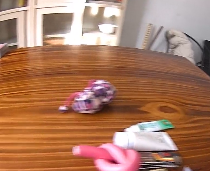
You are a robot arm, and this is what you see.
Input: Guess how far the spot at (134,54) is from the lens.
Output: about 657 mm
Input: Tell me the distance from the viewpoint to the spot at (31,111).
Output: about 300 mm
Input: At what distance from the camera does the table at (98,72) appear?
Output: about 462 mm
Input: How far from the camera would you say the spot at (173,30) is?
Output: about 1804 mm
Input: Range to the spot at (16,88)?
Output: about 369 mm
Input: So how far is the table at (98,72) from the spot at (130,117)?
Output: about 194 mm
Input: What's the 3D distance the spot at (134,54) to the spot at (175,80)?
Output: about 221 mm
